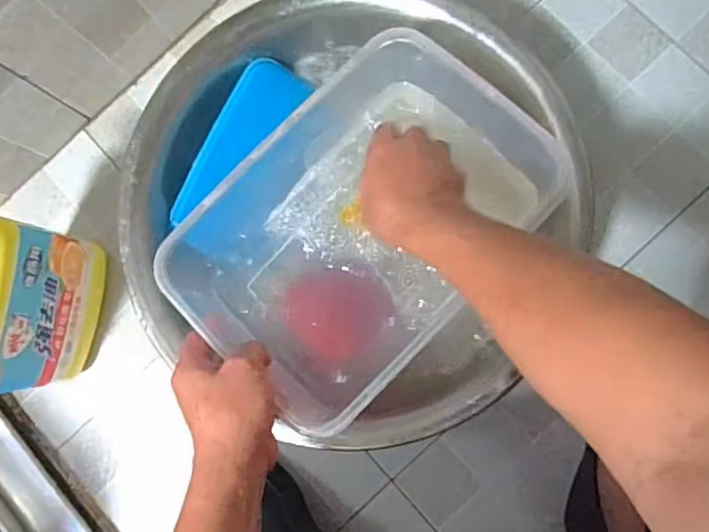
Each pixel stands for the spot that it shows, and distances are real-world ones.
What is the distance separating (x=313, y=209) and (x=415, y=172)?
15.5 cm

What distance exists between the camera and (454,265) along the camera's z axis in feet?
1.259

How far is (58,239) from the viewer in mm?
629

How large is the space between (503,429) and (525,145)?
1.110 ft

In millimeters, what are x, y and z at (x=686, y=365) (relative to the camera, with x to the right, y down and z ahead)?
(141, 42, 247)

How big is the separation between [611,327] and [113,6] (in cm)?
62.7

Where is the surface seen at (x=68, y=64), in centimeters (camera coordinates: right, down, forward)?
(-32.9, -23.2, 67.1)

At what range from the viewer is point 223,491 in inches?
14.88

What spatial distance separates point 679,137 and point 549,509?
17.78 inches

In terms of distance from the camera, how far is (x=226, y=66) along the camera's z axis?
0.627 m

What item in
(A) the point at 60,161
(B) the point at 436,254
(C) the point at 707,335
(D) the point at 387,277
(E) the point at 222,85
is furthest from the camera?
(A) the point at 60,161

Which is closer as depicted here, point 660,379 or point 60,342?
point 660,379

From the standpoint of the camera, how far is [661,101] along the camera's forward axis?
682 millimetres

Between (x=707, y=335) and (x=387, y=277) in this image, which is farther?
(x=387, y=277)

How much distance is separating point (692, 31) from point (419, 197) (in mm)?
478

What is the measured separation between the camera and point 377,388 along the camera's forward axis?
0.456 meters

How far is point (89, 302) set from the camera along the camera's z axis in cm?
70.3

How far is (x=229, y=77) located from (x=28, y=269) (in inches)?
11.35

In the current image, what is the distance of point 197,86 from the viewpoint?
0.620 meters

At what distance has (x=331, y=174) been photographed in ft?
1.923

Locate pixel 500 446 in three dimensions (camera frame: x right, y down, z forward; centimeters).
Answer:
(16.7, 20.7, 66.9)

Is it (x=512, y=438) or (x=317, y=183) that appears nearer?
(x=317, y=183)

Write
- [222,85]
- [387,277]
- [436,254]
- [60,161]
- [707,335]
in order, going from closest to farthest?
[707,335] → [436,254] → [387,277] → [222,85] → [60,161]
